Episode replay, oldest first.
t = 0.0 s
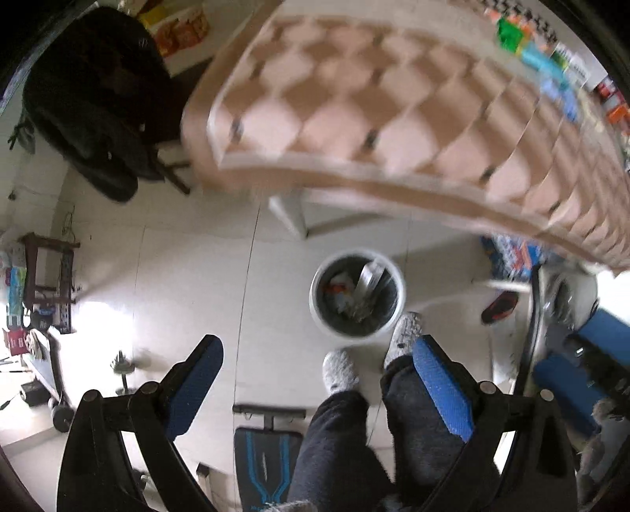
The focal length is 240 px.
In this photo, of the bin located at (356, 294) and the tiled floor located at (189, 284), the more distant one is the tiled floor.
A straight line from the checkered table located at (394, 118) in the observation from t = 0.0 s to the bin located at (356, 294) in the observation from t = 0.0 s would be twenty-six inches long.
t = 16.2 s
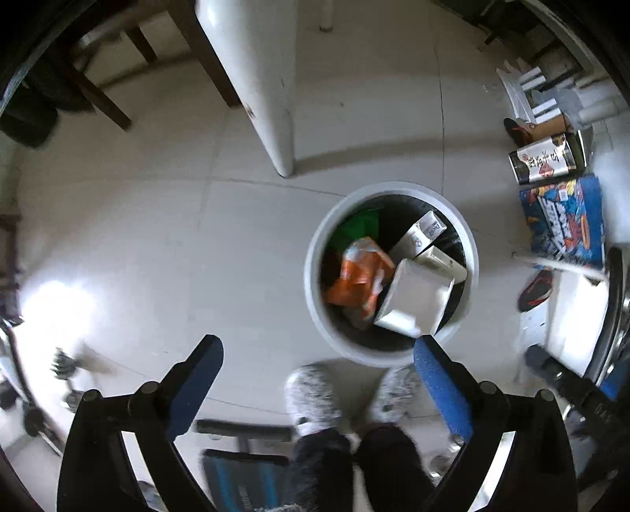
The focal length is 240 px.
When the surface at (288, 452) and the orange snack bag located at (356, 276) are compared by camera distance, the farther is the surface at (288, 452).
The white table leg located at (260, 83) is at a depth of seven inches.
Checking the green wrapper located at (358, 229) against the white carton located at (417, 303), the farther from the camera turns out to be the green wrapper.
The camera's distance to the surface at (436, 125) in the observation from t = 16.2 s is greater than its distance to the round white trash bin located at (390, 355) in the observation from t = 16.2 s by ten inches.
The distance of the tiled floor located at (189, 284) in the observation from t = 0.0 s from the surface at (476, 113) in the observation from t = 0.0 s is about forty-three inches.
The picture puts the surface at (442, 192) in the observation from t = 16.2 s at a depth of twenty-three inches.
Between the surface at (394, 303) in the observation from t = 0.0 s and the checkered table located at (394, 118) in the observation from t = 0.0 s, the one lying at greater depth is the surface at (394, 303) in the observation from t = 0.0 s.
